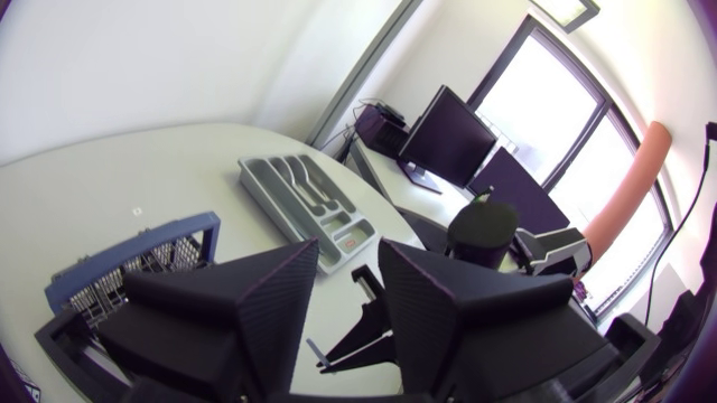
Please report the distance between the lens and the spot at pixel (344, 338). 211 mm from the camera.
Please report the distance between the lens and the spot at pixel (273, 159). 694 mm from the camera.
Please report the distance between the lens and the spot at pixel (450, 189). 1872 mm from the camera.
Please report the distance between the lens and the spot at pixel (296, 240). 539 mm from the camera.
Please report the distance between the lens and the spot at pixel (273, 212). 564 mm from the camera.
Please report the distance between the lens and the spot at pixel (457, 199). 1738 mm from the camera.
